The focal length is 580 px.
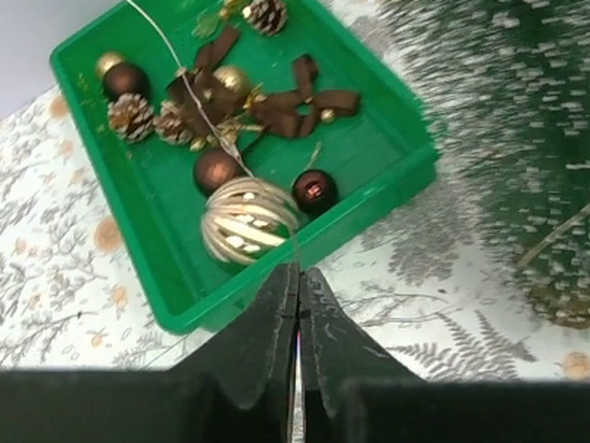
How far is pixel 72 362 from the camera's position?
49.0cm

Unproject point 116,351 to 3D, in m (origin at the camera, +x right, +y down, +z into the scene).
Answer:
(-0.147, 0.107, 0.481)

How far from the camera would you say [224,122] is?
521 millimetres

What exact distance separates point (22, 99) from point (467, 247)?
53.4 cm

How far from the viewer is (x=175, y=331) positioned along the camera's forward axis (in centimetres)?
40.1

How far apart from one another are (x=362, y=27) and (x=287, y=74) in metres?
0.09

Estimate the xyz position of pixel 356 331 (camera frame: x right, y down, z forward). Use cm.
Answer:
(1.0, 1.9, 9.7)

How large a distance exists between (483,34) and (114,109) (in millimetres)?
439

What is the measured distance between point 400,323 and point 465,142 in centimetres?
21.3

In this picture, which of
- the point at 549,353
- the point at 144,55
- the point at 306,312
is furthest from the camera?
the point at 144,55

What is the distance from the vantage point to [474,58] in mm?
192

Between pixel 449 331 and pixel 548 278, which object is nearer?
pixel 548 278

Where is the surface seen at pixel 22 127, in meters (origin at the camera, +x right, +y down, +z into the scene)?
(-0.313, -0.108, 0.657)

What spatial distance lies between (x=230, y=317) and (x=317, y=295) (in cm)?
32.3

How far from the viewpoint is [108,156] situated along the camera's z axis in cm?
51.6

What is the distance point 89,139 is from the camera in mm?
514

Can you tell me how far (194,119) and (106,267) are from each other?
0.16 meters

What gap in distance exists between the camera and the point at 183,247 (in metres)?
0.50

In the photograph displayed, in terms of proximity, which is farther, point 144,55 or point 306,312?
point 144,55

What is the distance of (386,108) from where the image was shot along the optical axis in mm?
466

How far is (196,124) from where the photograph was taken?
510 millimetres

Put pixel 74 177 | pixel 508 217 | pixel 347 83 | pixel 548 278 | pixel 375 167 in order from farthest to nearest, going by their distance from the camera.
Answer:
pixel 74 177 > pixel 347 83 > pixel 375 167 > pixel 548 278 > pixel 508 217

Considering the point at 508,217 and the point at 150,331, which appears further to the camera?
the point at 150,331
